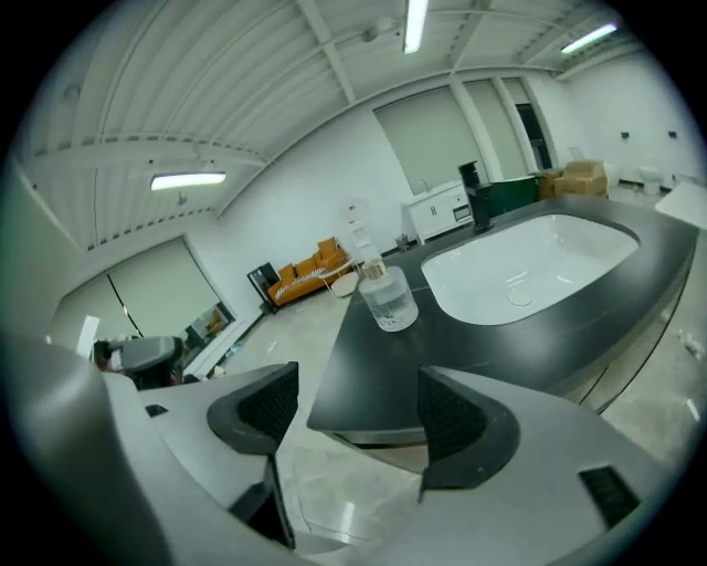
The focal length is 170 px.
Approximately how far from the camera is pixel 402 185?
8.381ft

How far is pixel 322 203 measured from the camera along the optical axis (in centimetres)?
289.9

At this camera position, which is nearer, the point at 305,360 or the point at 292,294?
the point at 305,360

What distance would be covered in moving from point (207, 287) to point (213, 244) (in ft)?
3.325

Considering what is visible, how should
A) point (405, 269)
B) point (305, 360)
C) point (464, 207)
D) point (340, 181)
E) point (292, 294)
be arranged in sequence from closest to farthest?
point (405, 269)
point (305, 360)
point (464, 207)
point (340, 181)
point (292, 294)

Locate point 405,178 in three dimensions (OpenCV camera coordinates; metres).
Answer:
(0.843, -1.794, 2.500)

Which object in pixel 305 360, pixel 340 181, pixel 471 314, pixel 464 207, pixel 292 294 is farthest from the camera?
pixel 292 294

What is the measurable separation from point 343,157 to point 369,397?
3.293 meters

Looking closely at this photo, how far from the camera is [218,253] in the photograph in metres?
3.152

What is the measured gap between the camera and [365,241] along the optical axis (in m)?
2.835

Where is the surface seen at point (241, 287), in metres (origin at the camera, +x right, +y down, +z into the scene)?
(-2.748, 0.098, 3.521)

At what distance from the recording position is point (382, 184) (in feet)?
8.524

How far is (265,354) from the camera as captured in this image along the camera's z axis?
213.9 cm

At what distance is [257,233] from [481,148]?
4746 millimetres

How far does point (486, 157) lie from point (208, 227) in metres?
5.847

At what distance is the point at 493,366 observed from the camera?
0.124m

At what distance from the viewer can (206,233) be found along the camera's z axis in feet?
9.577

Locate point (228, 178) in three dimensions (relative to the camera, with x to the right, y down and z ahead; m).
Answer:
(-2.523, -2.074, 2.469)

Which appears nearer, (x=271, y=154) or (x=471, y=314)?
(x=471, y=314)

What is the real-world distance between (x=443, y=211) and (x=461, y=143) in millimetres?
1466

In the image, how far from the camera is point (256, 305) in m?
3.764

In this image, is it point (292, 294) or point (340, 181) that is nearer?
point (340, 181)

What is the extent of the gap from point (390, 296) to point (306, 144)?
3.520 m
